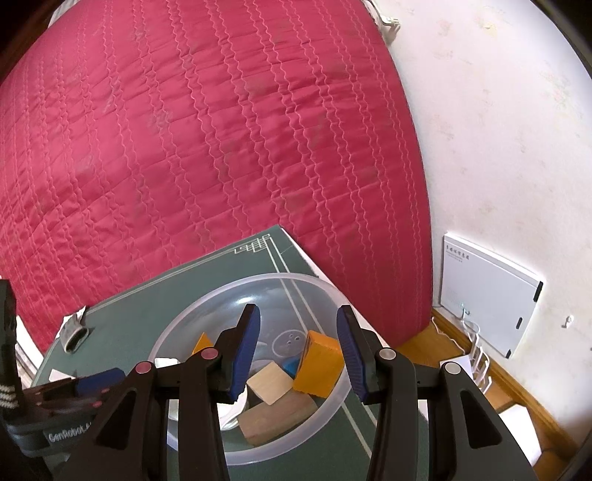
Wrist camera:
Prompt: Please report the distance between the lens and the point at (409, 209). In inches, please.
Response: 25.4

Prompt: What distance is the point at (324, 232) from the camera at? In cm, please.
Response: 58.9

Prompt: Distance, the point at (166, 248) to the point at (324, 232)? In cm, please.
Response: 40.5

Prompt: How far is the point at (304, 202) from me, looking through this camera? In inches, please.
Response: 21.8

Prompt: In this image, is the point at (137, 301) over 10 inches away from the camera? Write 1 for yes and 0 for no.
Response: 1

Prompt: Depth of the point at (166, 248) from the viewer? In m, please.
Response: 0.499

